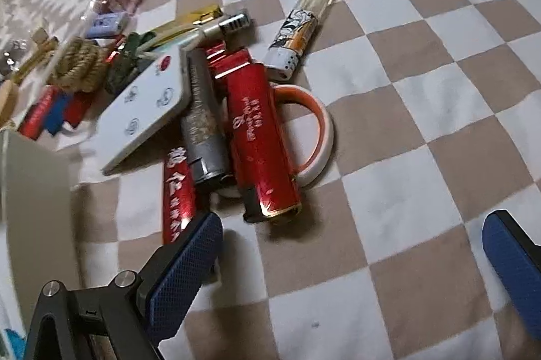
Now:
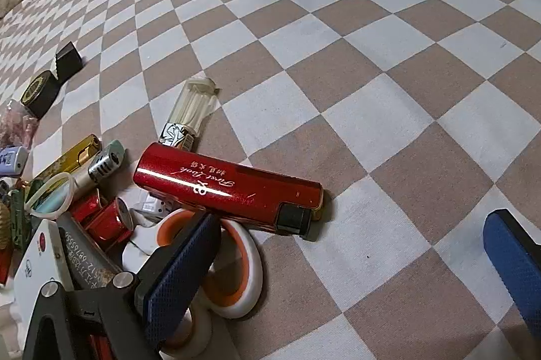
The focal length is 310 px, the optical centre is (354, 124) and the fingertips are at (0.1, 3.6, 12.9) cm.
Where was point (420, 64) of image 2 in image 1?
[499, 6]
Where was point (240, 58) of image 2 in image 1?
out of view
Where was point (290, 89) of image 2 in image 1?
[401, 0]
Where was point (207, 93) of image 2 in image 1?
out of view
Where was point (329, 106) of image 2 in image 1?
[430, 16]
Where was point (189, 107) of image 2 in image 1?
[311, 2]
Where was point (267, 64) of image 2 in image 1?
out of view
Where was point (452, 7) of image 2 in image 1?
out of view
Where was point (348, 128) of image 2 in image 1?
[443, 31]
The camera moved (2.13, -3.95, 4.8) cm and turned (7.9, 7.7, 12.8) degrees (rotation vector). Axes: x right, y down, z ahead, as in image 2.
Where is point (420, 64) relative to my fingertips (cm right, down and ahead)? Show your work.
Same point in image 1: (499, 6)
Lens distortion: too large to triangulate
Depth by eye ≈ 15.9 cm
Right of the camera ≈ 3.5 cm
Down from the camera ≈ -3.2 cm
Offset = (right, down, depth) - fingertips = (3.5, -3.2, 15.9) - (0.1, 3.6, 12.9) = (3.4, -6.8, 3.0) cm
If I closed now, would that point be between the fingertips? no
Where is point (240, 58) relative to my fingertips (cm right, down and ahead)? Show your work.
Same point in image 1: out of view, so can't triangulate
Depth by eye ≈ 17.5 cm
Right of the camera ≈ -6.8 cm
Down from the camera ≈ -4.0 cm
Offset = (right, down, depth) - fingertips = (-6.8, -4.0, 17.5) - (0.1, 3.6, 12.9) = (-6.9, -7.6, 4.6) cm
If I closed now, would that point be between the fingertips? no
